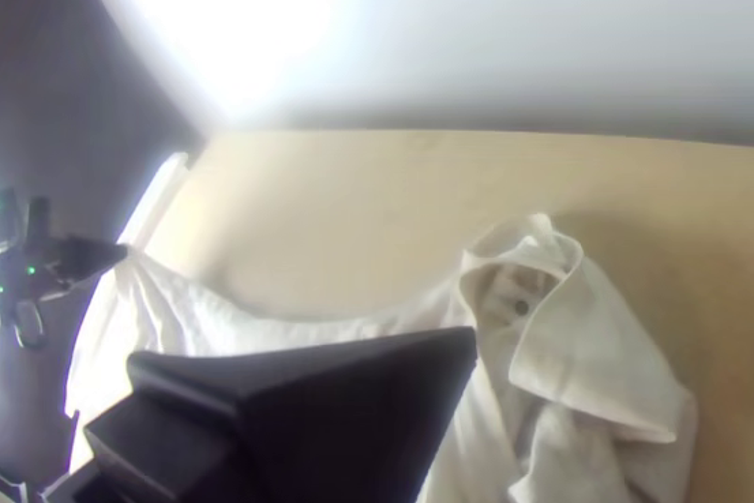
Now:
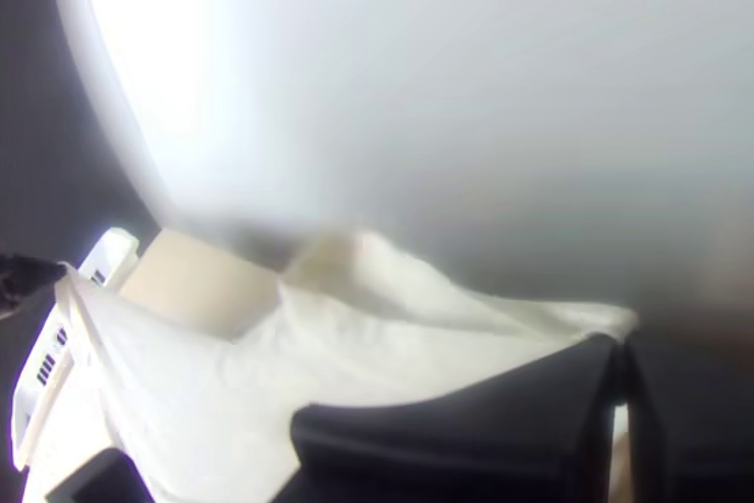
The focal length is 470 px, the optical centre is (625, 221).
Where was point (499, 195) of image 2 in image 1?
out of view
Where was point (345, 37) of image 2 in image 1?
out of view
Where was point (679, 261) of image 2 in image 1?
out of view
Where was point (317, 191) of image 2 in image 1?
[367, 43]
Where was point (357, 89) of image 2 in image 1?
out of view
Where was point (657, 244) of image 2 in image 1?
out of view
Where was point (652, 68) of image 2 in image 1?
out of view
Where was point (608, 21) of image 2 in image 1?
out of view
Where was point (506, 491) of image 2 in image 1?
on the gripper
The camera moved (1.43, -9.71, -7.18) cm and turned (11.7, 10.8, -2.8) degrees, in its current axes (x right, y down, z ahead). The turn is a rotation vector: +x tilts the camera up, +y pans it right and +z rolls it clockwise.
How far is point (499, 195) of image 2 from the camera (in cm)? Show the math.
Same point in image 1: out of view, so can't triangulate
Estimated depth ≈ 43.0 cm
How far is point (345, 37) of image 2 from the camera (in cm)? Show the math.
Same point in image 1: out of view, so can't triangulate
Estimated depth ≈ 34.8 cm
